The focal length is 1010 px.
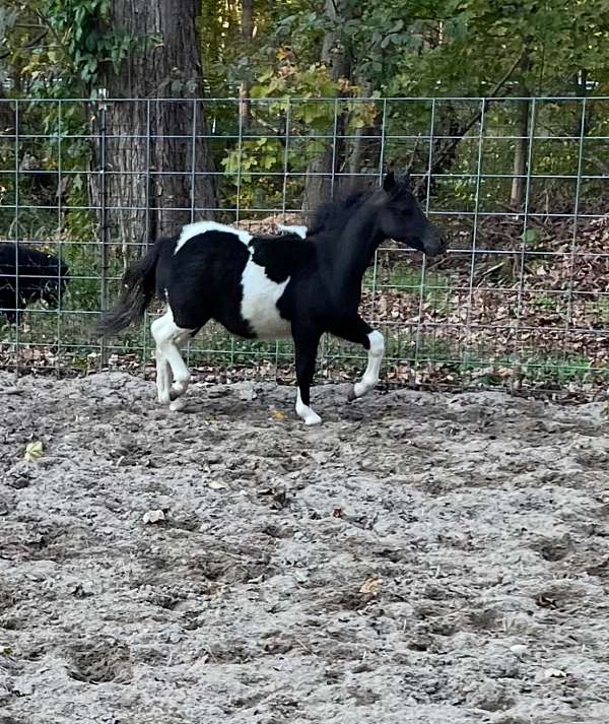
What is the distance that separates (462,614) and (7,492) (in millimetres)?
2420

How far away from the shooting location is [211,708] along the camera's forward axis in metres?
2.89

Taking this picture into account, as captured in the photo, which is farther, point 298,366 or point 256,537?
point 298,366

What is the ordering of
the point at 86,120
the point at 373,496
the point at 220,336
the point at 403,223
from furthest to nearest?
the point at 86,120, the point at 220,336, the point at 403,223, the point at 373,496

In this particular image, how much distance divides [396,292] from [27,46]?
17.9ft

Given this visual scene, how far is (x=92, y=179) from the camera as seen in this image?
29.7ft

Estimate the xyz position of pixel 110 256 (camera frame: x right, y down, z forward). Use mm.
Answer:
(-1610, -874, 8367)

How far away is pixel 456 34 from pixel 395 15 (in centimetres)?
78

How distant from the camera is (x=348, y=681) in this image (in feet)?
10.0

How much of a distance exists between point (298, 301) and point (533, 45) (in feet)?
22.2

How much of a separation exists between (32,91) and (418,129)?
4.20 metres

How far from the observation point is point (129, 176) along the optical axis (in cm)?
848

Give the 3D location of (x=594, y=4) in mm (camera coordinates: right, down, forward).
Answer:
(3260, -4019, 11367)

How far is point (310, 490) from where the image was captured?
5023 millimetres

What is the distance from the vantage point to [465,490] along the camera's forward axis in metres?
5.07

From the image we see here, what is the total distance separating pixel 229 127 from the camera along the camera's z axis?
43.3ft

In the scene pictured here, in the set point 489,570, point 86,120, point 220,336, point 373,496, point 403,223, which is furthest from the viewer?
point 86,120

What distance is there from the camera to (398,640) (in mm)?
3371

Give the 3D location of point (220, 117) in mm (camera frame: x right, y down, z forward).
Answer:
(-1138, -3325, 13734)

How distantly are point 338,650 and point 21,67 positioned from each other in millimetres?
11618

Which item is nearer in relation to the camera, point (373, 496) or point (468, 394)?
point (373, 496)

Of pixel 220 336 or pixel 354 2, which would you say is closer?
pixel 220 336

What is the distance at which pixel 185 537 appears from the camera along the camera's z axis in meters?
4.37
